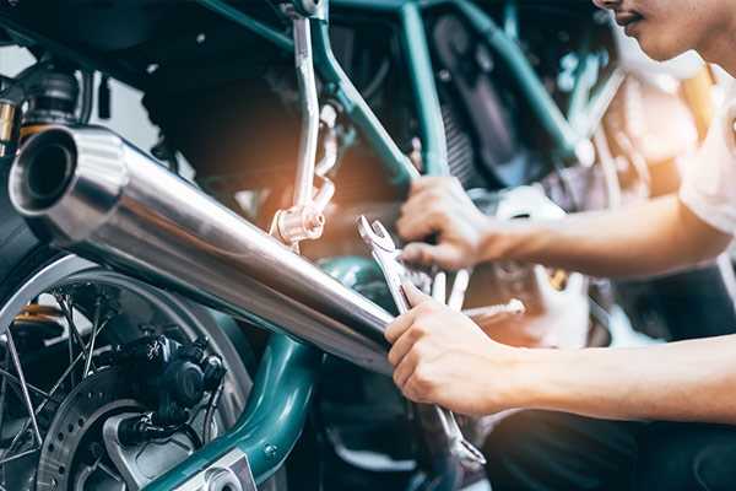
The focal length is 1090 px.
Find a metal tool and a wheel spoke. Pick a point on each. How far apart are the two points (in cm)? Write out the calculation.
Metal tool: at (395, 280), depth ≈ 96.7 cm
Wheel spoke: at (23, 384), depth ≈ 87.0 cm
Gap across the image ≈ 31.0 cm
Depth gap = 96.7 - 87.0 = 9.7 cm
Straight-line distance = √(gap across the image² + depth gap²) = √(31.0² + 9.7²) = 32.5 cm
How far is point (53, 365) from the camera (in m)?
0.97
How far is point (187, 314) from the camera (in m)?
1.01
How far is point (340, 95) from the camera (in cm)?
111.5
